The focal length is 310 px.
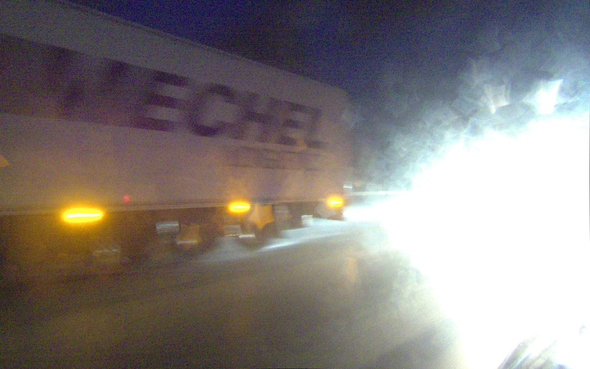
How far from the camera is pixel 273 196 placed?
6.81 meters

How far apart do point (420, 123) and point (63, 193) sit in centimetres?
6626

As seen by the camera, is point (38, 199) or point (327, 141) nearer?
point (38, 199)

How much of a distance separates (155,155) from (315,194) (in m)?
3.94

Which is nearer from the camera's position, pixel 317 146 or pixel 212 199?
pixel 212 199

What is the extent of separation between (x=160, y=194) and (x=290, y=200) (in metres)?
2.92

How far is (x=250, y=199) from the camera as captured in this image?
21.1 ft

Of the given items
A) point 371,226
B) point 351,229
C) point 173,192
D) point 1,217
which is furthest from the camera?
point 371,226

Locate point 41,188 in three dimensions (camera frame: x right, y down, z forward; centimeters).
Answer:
(-347, 10, 424)

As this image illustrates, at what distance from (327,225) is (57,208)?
18.1 ft

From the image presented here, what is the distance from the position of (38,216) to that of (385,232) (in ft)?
26.7

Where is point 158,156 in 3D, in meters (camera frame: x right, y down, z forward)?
(-2.31, -0.40, 5.29)

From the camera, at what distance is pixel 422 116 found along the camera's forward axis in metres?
62.1

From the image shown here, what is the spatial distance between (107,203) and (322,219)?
4.81 m

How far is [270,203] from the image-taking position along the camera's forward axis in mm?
6745

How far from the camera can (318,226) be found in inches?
304

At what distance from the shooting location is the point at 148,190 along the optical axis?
5149 mm

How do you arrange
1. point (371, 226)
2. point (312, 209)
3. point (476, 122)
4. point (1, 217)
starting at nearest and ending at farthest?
1. point (1, 217)
2. point (312, 209)
3. point (371, 226)
4. point (476, 122)

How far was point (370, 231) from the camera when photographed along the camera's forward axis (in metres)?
9.41

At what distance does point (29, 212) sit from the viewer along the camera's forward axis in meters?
4.13

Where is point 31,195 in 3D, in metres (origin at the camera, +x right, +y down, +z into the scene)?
(-3.55, 0.19, 4.17)

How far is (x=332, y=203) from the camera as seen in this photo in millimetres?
7982

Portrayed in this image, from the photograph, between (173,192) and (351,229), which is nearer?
(173,192)
